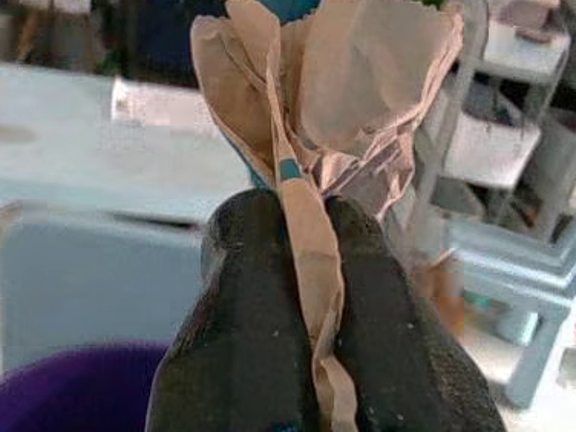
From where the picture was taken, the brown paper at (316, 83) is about 4.2 in away.
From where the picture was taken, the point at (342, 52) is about 4.3 in away.
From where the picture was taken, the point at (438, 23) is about 4.4 in away.
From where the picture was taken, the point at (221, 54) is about 4.7 in away.
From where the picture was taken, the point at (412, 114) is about 4.4 in away.
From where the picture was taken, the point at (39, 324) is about 22.8 in away.
